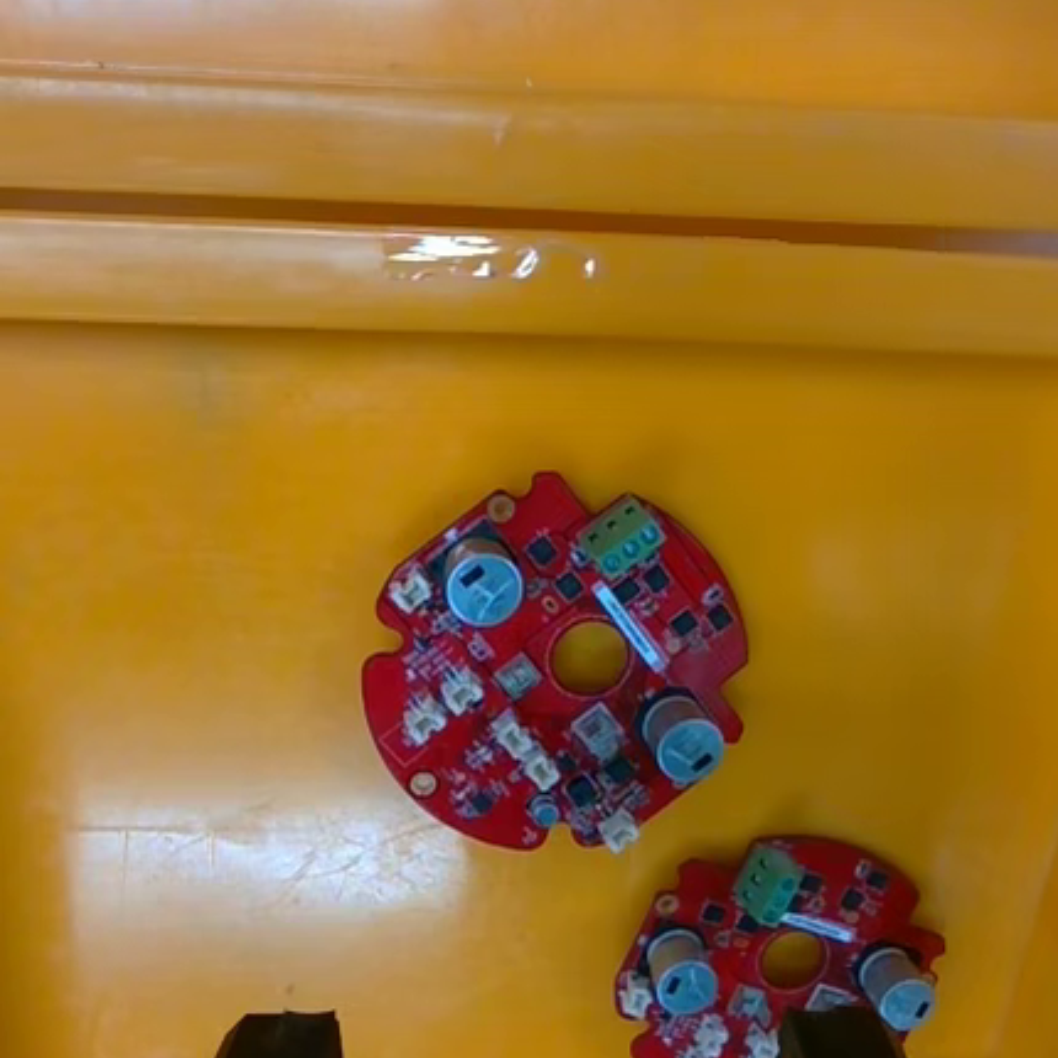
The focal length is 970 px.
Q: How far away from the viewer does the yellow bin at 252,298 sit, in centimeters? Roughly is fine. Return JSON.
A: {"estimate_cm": 14}
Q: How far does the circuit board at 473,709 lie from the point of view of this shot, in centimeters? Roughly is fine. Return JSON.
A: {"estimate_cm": 23}
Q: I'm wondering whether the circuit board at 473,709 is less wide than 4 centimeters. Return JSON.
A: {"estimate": false}
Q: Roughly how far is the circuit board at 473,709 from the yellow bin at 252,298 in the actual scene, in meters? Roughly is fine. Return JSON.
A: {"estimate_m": 0.11}
